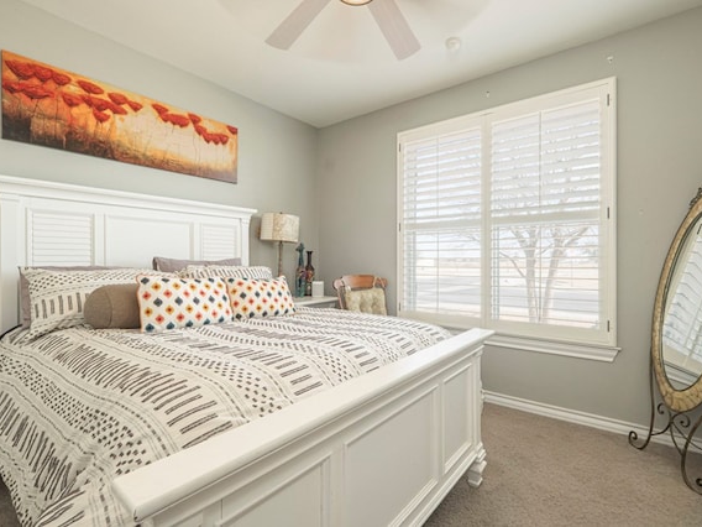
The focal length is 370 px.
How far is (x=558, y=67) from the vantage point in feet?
8.78

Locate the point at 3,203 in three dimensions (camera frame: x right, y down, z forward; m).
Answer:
(-1.94, -0.34, 2.12)

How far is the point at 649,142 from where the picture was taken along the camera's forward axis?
2.33m

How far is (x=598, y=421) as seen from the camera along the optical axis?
250cm

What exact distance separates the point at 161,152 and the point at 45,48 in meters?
0.85

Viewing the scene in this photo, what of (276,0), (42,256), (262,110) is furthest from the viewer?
(262,110)

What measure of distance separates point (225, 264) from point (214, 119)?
131 cm

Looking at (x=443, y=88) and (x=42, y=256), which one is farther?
(x=443, y=88)

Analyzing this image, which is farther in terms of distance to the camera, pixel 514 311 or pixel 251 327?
pixel 514 311

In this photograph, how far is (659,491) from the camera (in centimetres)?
179

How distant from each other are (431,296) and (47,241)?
2.81 metres

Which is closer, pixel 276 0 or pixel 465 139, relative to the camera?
pixel 276 0

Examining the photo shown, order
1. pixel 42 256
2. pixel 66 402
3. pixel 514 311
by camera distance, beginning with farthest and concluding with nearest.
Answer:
1. pixel 514 311
2. pixel 42 256
3. pixel 66 402

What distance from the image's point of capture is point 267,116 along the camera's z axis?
12.1ft

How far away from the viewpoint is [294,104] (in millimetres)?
3616

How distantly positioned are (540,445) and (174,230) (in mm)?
2953

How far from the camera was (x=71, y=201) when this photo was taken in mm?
2350

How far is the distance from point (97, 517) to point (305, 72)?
3.08 meters

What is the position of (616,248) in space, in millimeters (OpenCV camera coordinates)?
(1783, -104, 2432)

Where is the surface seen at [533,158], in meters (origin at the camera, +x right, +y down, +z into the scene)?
(1.38, -0.79, 2.75)

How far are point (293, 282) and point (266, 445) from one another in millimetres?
3215

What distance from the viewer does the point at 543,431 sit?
2470mm

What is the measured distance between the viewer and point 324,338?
1.56 m
